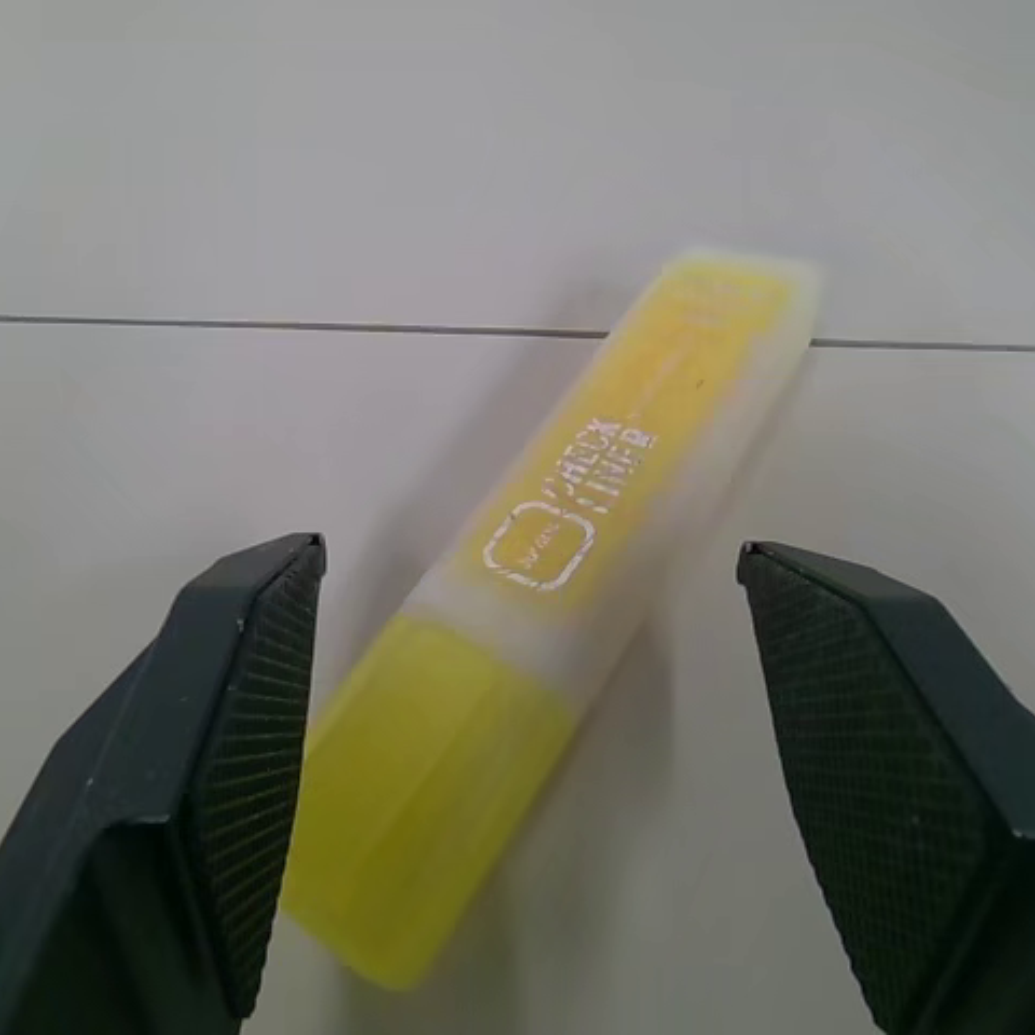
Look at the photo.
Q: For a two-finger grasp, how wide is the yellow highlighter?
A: 2.7cm.
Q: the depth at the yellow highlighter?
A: 10.6cm.
